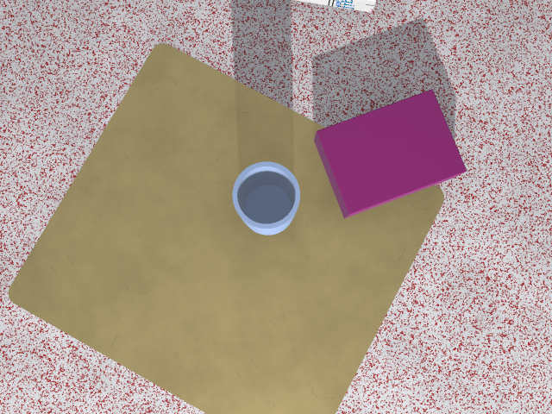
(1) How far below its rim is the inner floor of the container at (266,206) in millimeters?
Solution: 94mm
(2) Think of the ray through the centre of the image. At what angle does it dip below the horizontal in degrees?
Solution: 83°
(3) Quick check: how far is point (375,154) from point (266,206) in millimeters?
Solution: 124mm
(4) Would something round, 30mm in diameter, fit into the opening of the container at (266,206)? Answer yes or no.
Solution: Yes
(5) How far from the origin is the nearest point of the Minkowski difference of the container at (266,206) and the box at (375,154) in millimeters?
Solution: 42mm
